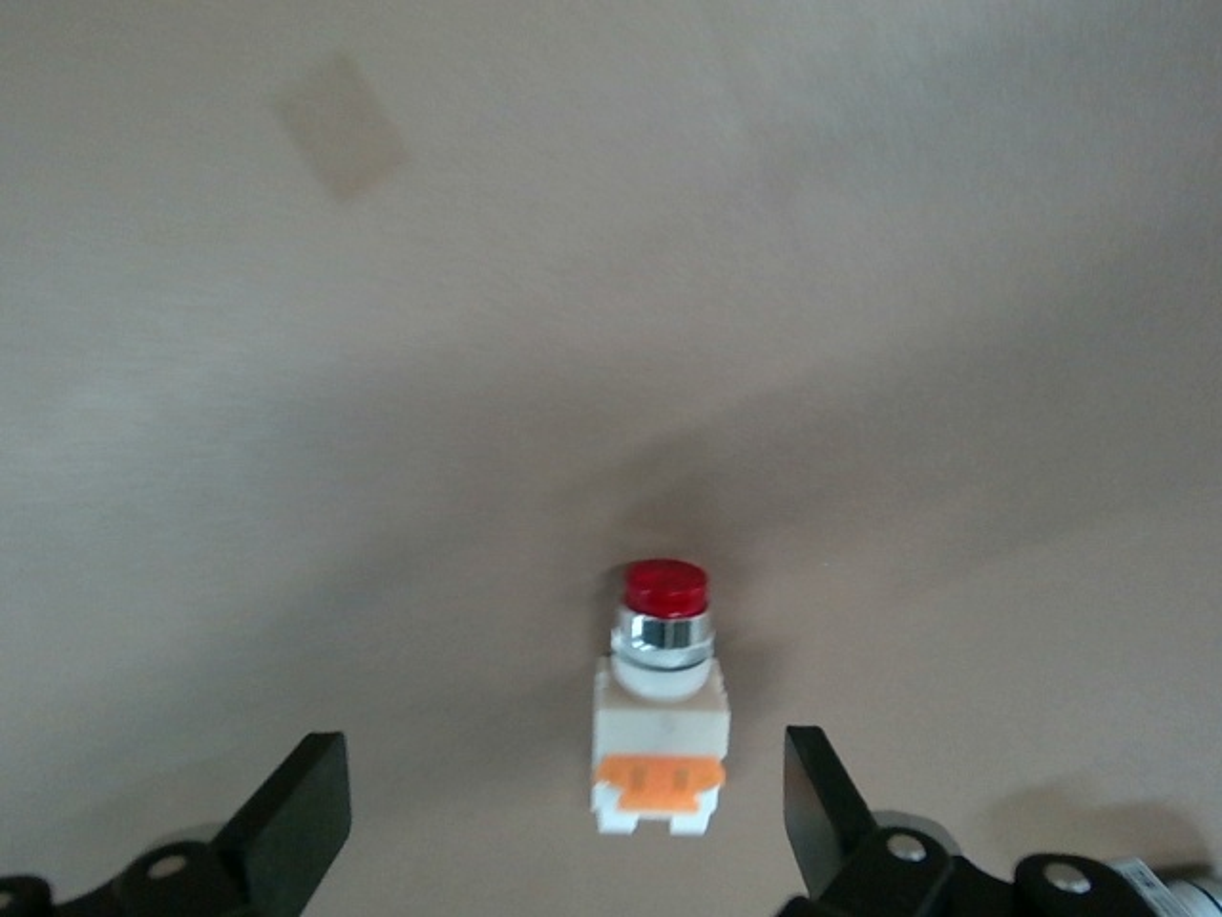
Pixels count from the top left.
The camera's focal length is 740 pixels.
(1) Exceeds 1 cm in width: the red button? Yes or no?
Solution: Yes
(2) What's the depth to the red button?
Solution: 19.8 cm
